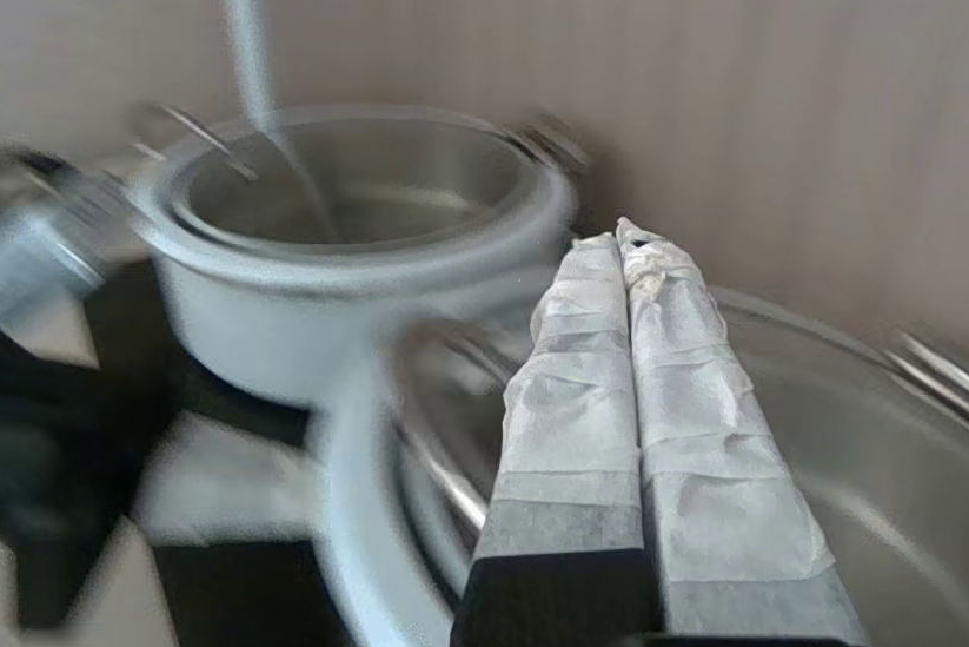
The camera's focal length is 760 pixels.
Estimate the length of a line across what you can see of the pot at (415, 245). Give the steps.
Real size ≈ 30.3 cm
Endpoints: (158, 273), (565, 229)
Size in pixels = √((565 − 158)² + (273 − 229)²) = 409 px
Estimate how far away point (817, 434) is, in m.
0.455
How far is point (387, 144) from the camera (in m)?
0.750
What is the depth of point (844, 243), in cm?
51.6
